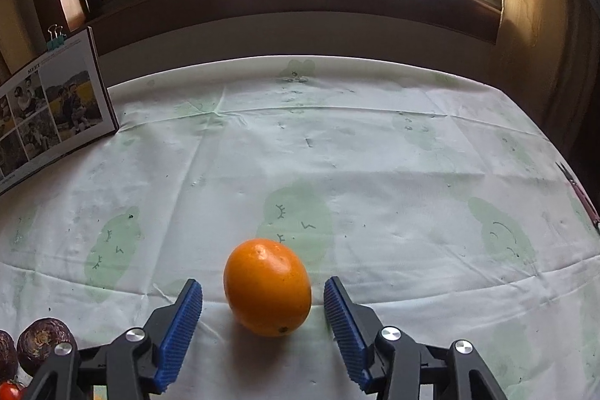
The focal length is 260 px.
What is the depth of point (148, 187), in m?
0.19
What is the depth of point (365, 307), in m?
0.09
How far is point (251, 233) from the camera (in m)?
0.15
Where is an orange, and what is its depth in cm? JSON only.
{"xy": [266, 284], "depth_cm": 9.8}
